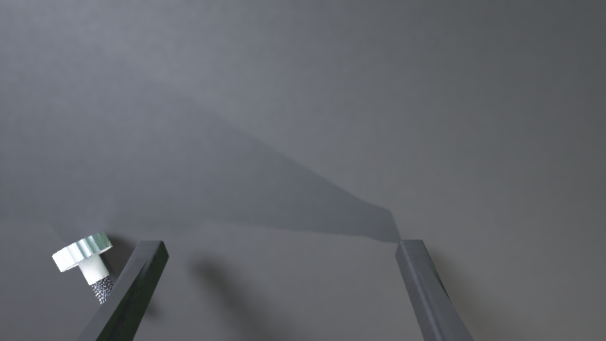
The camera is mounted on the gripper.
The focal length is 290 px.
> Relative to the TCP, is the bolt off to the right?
no
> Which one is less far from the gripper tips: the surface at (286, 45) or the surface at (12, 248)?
The answer is the surface at (286, 45).
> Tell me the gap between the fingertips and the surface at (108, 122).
About 3.9 in straight-line.
